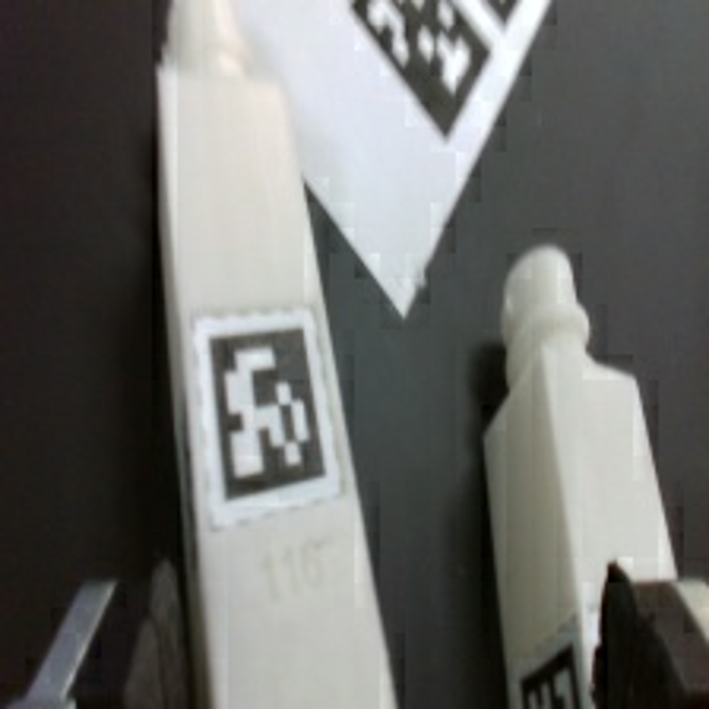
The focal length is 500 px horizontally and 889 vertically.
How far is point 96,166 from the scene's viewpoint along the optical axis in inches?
5.46

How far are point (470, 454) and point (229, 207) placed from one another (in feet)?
0.263

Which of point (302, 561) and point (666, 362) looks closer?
point (302, 561)

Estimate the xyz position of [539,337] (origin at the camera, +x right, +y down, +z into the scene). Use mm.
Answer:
(50, -2, 139)

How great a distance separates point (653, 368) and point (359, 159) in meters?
0.118

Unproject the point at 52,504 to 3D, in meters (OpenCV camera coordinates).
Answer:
(-0.067, 0.019, 0.109)

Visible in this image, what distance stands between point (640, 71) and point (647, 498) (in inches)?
7.15

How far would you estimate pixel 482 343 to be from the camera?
0.536 ft

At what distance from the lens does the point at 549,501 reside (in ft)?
0.387

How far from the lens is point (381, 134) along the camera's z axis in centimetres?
17.9

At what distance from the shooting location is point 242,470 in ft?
0.305

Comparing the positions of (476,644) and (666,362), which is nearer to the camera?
(476,644)

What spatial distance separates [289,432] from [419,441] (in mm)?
55

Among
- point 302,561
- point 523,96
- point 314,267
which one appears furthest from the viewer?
point 523,96

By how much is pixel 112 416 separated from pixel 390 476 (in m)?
0.071

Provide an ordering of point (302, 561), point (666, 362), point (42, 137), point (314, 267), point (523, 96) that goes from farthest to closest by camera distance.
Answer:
1. point (523, 96)
2. point (666, 362)
3. point (42, 137)
4. point (314, 267)
5. point (302, 561)

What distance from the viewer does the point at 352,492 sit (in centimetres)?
9.8

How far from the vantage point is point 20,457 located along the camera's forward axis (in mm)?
110

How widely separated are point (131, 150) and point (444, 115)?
0.365 ft

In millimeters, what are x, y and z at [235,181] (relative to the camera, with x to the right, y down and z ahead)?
(-28, -21, 114)

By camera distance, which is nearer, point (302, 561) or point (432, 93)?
point (302, 561)

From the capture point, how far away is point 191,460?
0.092 meters

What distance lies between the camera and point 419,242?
0.168 metres
